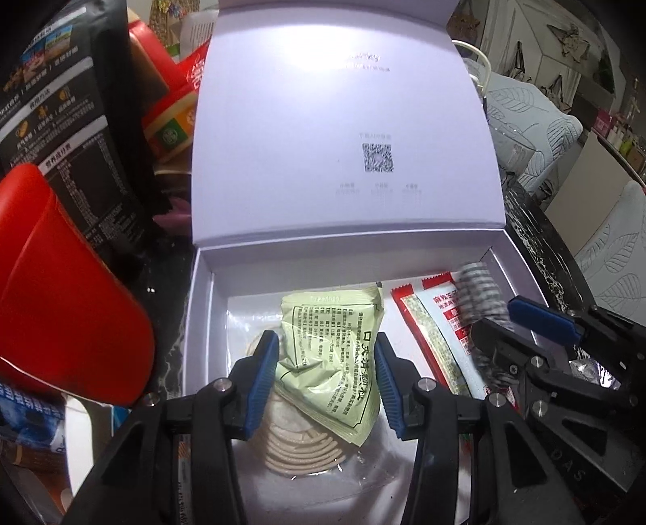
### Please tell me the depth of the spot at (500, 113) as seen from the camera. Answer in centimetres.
The distance between the lens and the spot at (500, 113) is 38.1 cm.

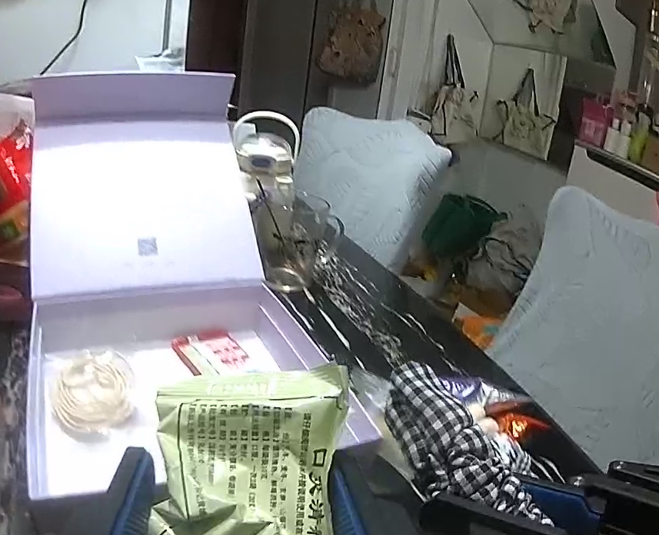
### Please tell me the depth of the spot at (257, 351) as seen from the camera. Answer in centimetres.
The distance between the lens and the spot at (257, 351) is 44.9 cm.

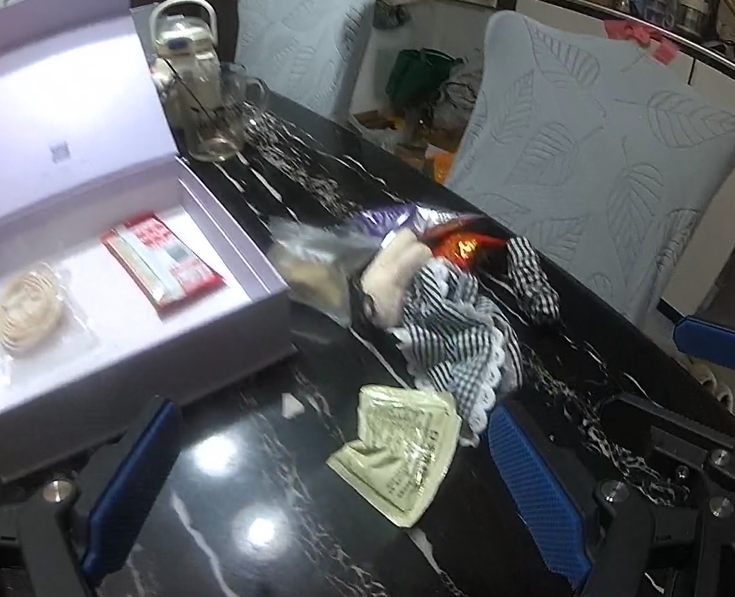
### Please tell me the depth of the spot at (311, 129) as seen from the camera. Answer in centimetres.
The distance between the lens and the spot at (311, 129) is 56.7 cm.

